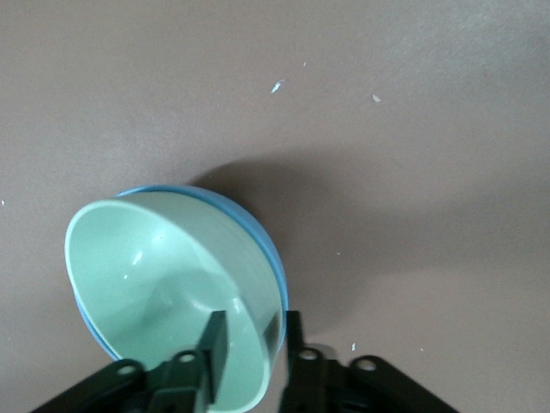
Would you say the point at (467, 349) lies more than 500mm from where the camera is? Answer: no
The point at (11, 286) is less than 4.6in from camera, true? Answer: no
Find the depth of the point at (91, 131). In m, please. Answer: 0.23m from the camera.
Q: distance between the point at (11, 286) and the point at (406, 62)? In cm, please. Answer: Approximately 35cm.
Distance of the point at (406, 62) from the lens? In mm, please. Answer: That's 181mm.
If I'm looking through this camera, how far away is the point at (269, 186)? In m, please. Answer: 0.22m, roughly.
